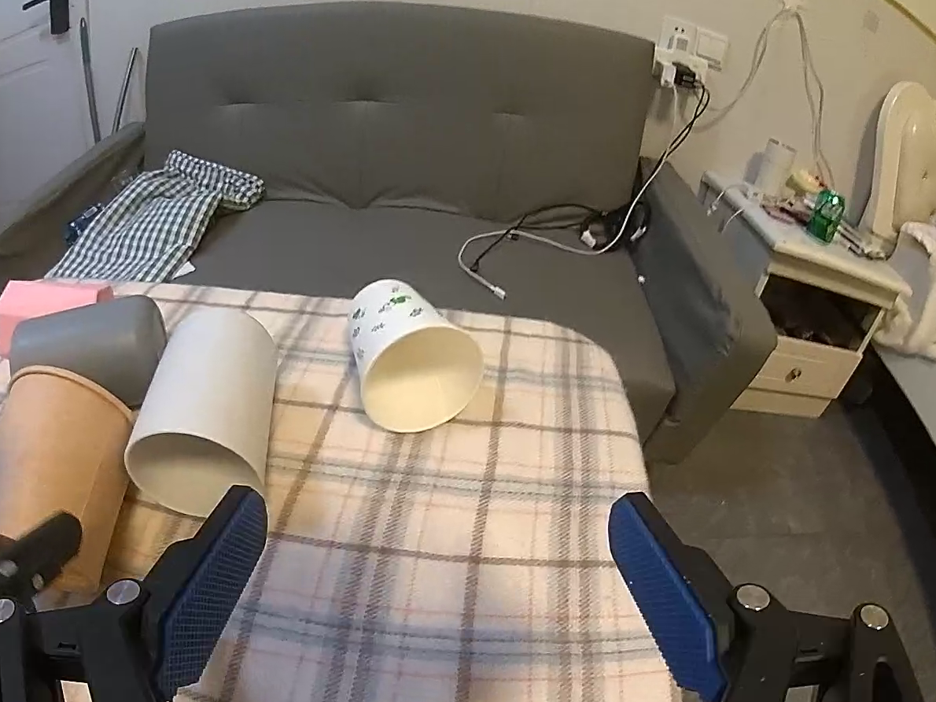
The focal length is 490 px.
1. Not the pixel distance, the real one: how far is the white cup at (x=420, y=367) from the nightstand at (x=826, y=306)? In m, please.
~1.211 m
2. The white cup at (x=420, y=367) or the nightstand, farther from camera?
the nightstand
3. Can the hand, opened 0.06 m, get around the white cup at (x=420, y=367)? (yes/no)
no
